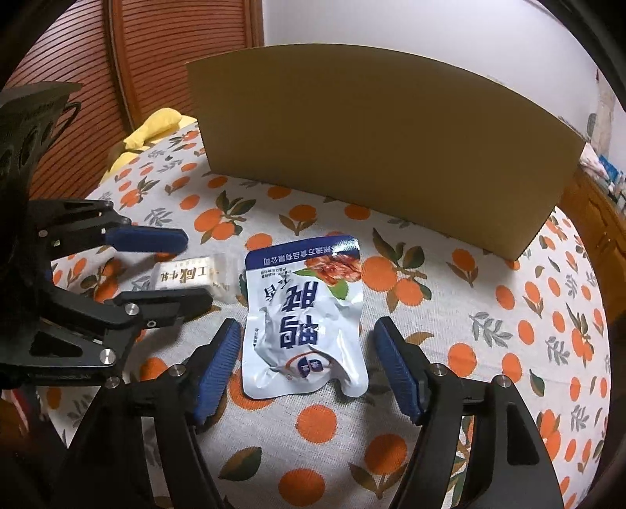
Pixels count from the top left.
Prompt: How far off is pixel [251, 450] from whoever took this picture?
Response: 8.4 cm

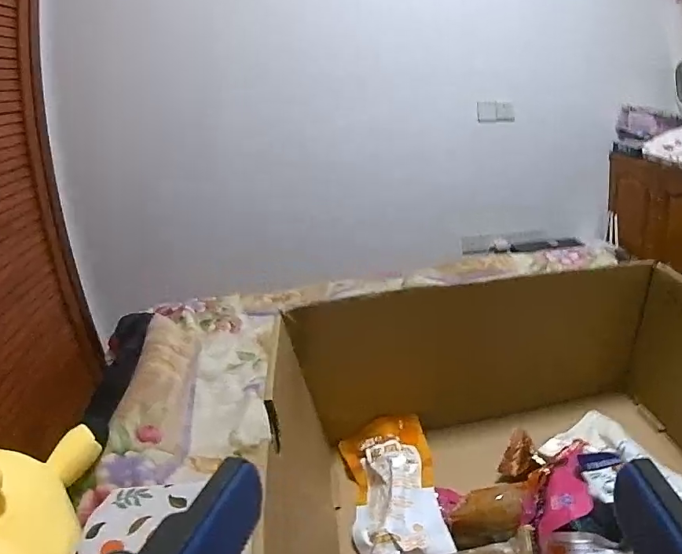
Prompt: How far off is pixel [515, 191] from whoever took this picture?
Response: 209.7 cm

